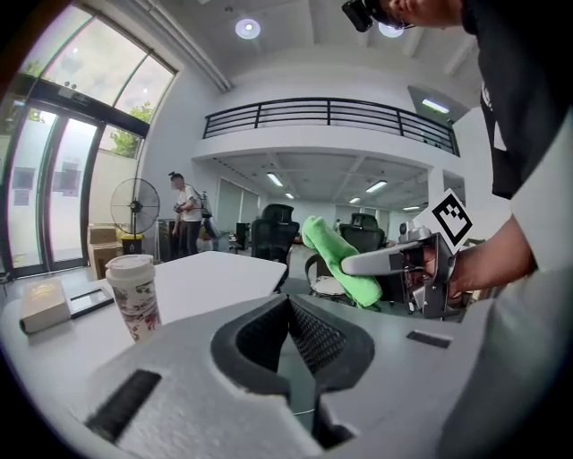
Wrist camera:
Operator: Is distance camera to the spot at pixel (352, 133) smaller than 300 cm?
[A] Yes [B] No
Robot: [A]
